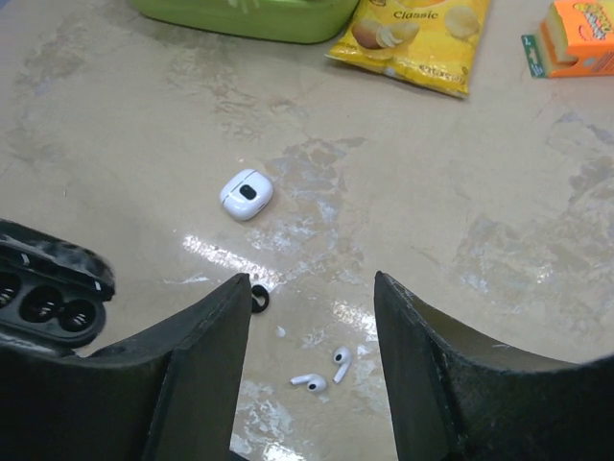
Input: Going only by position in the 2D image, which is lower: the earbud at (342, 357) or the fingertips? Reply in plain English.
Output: In the 2D image, the earbud at (342, 357) appears lower than the fingertips.
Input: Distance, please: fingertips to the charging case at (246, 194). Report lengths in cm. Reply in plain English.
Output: Measured from the fingertips, the charging case at (246, 194) is 25.1 cm away.
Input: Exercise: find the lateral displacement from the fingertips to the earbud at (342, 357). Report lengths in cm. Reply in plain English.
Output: With respect to the gripper tips, the lateral displacement of the earbud at (342, 357) is 2.5 cm to the right.
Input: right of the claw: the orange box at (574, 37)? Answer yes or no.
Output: yes
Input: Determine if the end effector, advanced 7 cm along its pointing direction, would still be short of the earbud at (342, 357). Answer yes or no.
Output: no
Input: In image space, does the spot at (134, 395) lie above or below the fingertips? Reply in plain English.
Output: The spot at (134, 395) appears below the fingertips in the photo.
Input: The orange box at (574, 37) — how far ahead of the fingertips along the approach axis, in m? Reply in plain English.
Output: The forward distance from the fingertips along the approach axis to the orange box at (574, 37) is 0.340 m.
